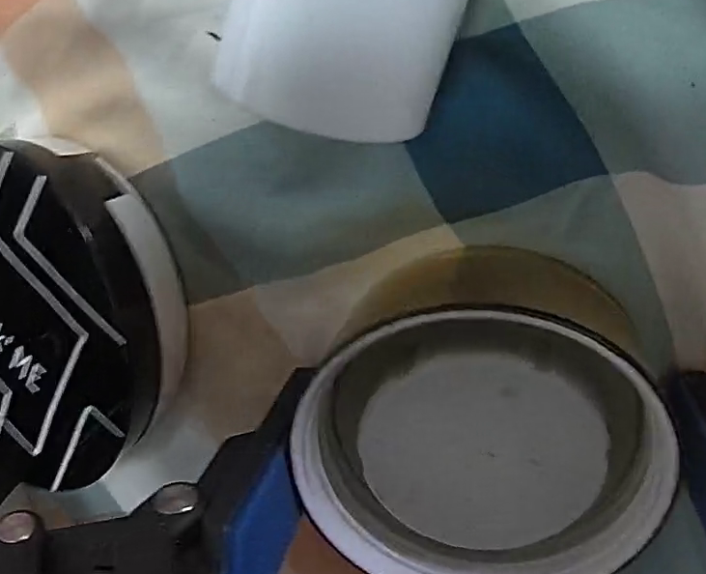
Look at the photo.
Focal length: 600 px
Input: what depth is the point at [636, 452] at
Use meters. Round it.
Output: roughly 0.09 meters
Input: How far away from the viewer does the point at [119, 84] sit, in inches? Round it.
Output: roughly 4 inches
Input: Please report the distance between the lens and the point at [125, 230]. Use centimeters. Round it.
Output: roughly 10 centimeters
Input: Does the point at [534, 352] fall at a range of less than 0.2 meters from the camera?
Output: yes
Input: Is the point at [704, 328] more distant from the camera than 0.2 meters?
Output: no
